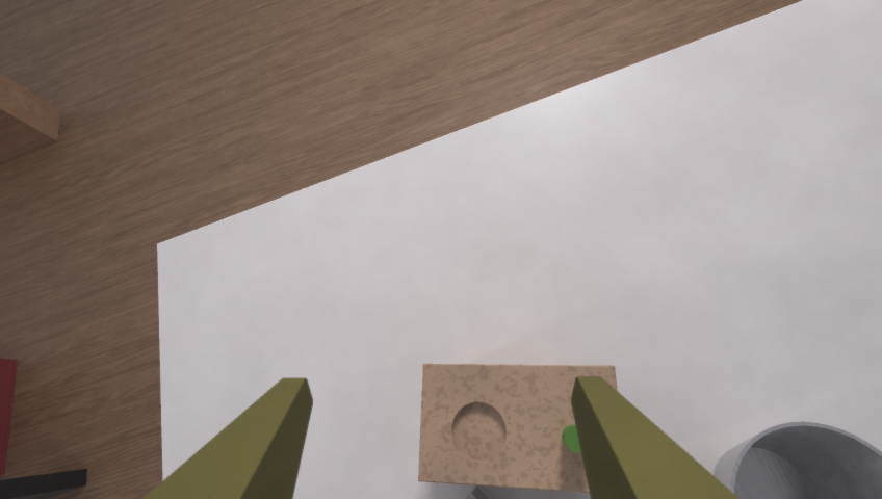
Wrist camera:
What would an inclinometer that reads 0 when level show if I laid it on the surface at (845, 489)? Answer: 76 deg
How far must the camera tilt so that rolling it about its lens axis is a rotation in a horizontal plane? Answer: 23 deg
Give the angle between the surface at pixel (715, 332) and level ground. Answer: 0 deg
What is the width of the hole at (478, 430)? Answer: 1.0 in
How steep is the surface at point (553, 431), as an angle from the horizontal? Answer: 0 deg
